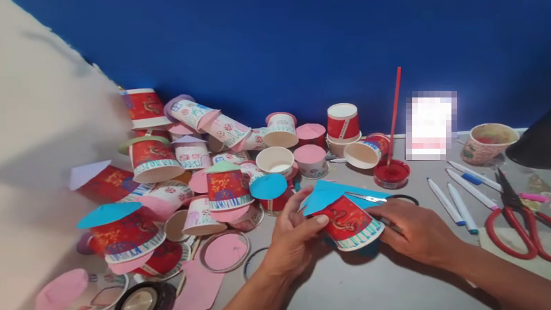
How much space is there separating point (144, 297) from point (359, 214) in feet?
1.119

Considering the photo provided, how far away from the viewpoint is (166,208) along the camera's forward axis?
38.3cm

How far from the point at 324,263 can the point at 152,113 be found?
0.459 meters

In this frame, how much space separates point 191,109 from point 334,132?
267mm

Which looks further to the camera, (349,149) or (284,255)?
(349,149)

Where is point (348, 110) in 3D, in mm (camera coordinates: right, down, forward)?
(131, -105, 389)

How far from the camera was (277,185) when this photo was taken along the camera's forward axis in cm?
36.8

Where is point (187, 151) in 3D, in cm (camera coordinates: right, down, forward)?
(-16.0, -0.8, 45.2)

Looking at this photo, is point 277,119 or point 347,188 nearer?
point 347,188

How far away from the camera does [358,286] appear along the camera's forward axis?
0.292m

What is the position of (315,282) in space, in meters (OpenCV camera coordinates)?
(0.058, 0.246, 0.309)

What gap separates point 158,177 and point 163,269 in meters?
0.191

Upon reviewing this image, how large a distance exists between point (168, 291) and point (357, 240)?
0.302m

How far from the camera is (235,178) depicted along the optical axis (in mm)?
380

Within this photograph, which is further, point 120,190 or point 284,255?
point 120,190

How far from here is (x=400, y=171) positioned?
0.377 meters

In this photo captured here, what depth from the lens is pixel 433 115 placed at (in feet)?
2.166

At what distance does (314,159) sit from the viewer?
414 millimetres

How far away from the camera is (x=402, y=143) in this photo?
0.456 metres

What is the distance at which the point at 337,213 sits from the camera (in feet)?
0.864

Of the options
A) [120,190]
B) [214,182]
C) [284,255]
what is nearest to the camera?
[284,255]

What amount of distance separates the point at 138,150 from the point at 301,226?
314 millimetres

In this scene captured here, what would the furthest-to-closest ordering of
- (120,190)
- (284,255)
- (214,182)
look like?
(120,190) → (214,182) → (284,255)
